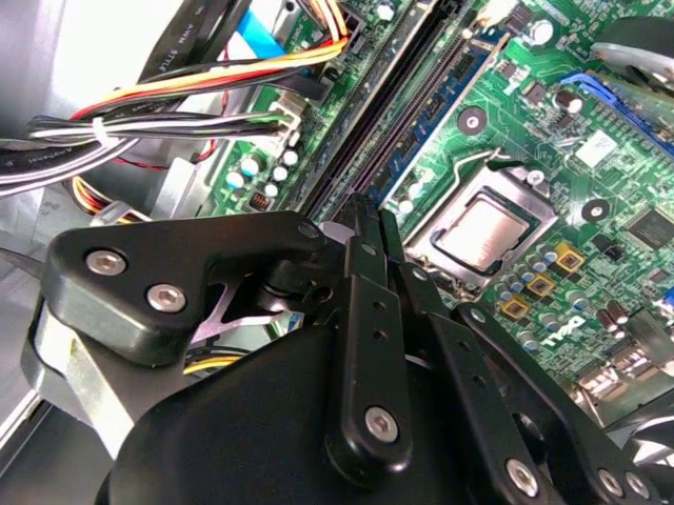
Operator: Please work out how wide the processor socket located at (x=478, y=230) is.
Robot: 5.7 centimetres
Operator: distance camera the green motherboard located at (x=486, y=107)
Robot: 16.9 centimetres
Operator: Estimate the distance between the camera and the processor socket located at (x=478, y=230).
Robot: 19.4 centimetres
